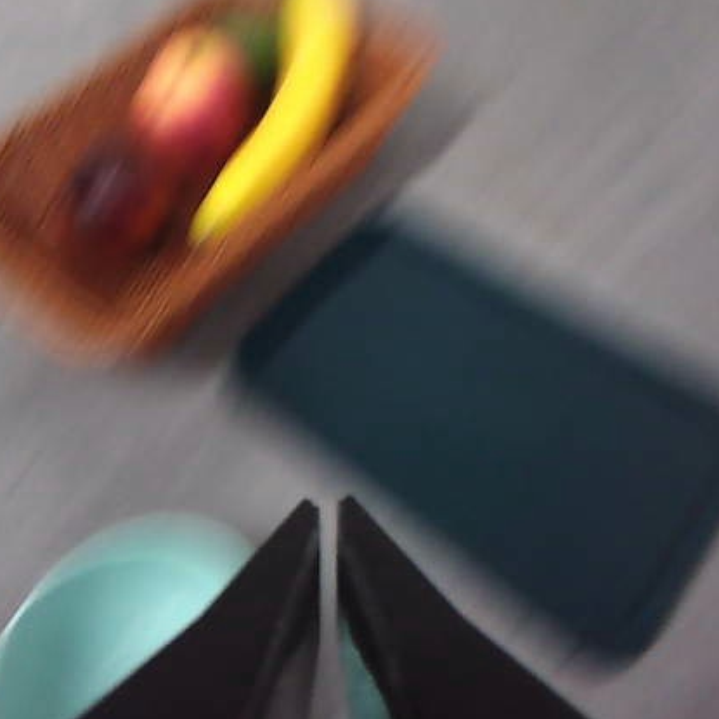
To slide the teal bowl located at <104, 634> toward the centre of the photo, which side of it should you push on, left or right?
left

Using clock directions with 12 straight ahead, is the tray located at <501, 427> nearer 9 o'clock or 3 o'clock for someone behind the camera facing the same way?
3 o'clock

